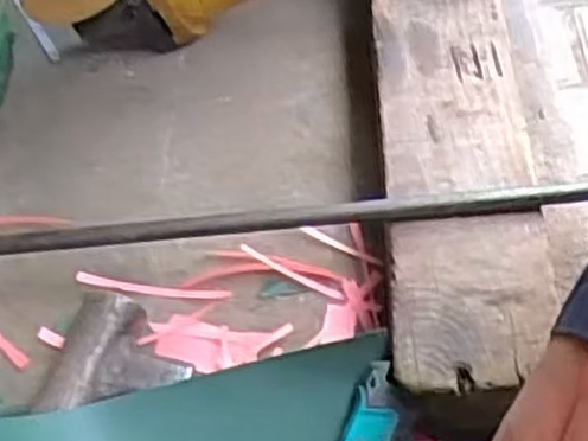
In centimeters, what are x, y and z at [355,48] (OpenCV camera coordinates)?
(5.0, -13.9, 76.0)

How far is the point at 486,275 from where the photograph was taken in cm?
54.8

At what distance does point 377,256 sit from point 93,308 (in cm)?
18.8

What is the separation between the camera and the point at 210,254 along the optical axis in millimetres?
642

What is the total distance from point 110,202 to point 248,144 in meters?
0.109

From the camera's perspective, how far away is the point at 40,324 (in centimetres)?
62.9

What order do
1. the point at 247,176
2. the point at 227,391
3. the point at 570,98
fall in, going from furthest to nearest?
1. the point at 570,98
2. the point at 247,176
3. the point at 227,391

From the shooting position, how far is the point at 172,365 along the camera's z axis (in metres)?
0.566

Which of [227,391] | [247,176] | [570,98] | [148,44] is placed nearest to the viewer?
[227,391]

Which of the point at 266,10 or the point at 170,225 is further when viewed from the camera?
the point at 266,10

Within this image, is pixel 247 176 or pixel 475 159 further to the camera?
pixel 247 176

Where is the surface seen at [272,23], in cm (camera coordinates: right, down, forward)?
(-1.7, -15.8, 76.0)

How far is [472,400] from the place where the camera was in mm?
513

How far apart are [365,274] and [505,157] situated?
0.395ft

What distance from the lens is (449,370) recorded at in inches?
20.23

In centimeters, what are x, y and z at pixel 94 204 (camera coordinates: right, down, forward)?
(-14.2, -1.1, 68.3)

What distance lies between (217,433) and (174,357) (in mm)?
76

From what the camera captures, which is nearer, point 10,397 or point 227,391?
point 227,391

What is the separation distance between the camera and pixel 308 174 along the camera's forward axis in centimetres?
68.3

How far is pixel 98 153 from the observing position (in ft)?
2.334

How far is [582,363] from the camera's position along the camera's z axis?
1.109 ft

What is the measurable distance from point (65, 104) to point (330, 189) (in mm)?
231
